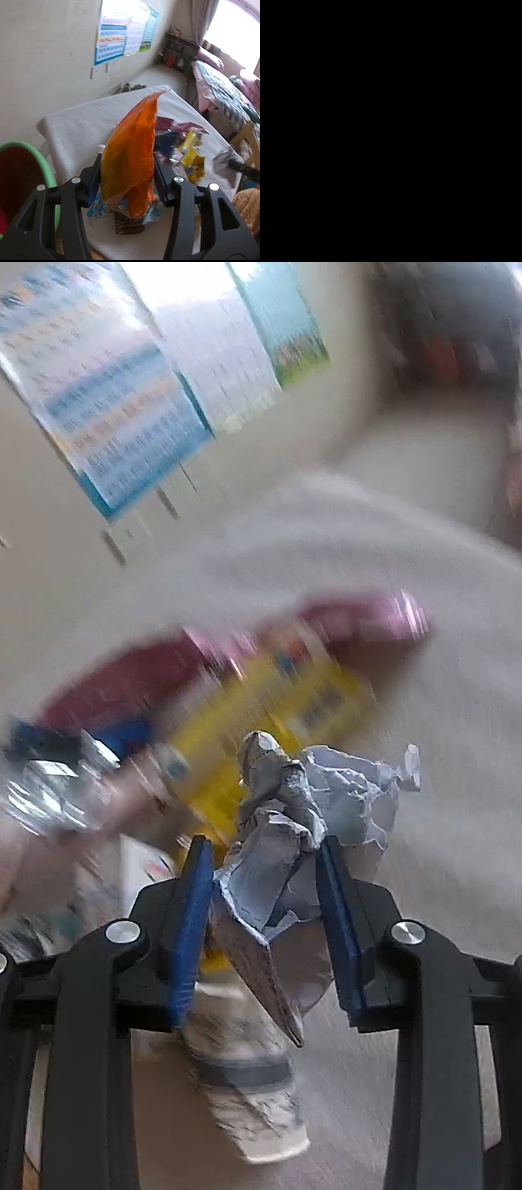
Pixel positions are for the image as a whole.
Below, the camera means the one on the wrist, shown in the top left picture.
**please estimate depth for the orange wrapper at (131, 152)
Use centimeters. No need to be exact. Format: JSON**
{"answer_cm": 9}

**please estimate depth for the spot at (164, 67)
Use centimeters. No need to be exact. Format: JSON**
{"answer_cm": 213}

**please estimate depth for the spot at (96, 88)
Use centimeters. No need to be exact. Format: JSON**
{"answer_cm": 86}

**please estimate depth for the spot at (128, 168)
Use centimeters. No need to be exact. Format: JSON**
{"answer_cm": 9}

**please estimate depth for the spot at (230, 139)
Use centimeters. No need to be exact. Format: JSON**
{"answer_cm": 59}

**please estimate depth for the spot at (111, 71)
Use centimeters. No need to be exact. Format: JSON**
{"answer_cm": 93}

